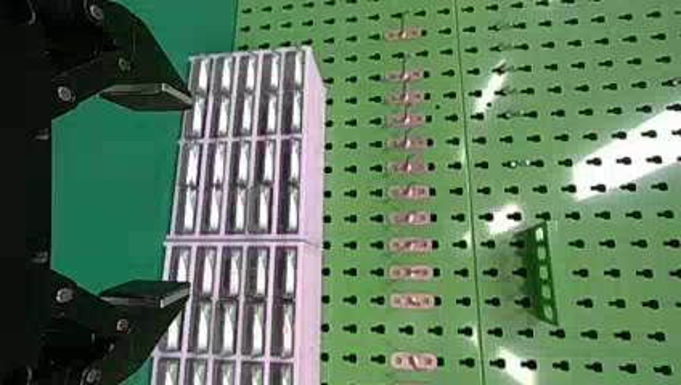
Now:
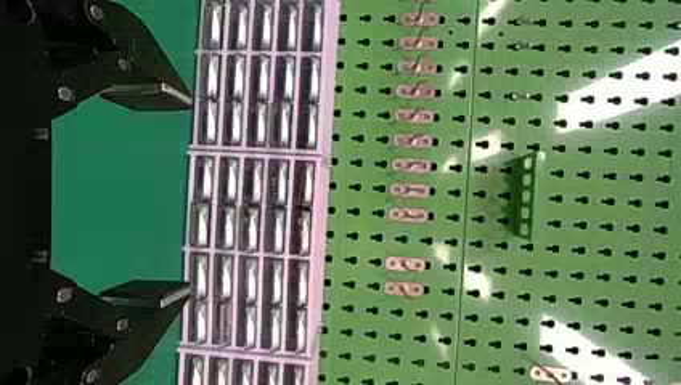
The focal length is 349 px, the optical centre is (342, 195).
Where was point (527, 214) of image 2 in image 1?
[549, 293]
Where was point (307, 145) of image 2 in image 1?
[288, 229]
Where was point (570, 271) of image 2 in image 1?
[618, 363]
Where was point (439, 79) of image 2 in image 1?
[430, 152]
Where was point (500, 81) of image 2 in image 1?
[495, 150]
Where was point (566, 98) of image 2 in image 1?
[570, 162]
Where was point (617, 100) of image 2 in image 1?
[627, 160]
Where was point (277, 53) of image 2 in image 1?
[257, 138]
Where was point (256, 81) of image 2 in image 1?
[236, 166]
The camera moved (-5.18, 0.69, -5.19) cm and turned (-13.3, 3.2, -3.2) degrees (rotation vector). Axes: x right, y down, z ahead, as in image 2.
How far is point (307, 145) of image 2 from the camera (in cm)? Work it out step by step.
In image 1: (288, 229)
Lens distortion: small
With the camera's turn undone = (288, 229) rotated by (13.3, -3.2, 3.2) degrees = (268, 144)
Shift in x = 268 - 307 = -39 px
Pixels from centre = 268 - 342 = -74 px
Depth = (focal length · move right - pixels from centre · move ahead) / shift = (349 · (-5.18) - (-74) · (-5.19)) / (-39) = (-1807.82 - 384.06) / (-39) = -2191.88 / (-39) = 56.2 cm
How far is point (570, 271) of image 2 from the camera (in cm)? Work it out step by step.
In image 1: (618, 363)
Lens distortion: small
With the camera's turn undone = (618, 363) rotated by (13.3, -3.2, 3.2) degrees = (561, 280)
Shift in x = 561 - 570 = -9 px, too small to triangulate
Depth ≈ 67.5 cm
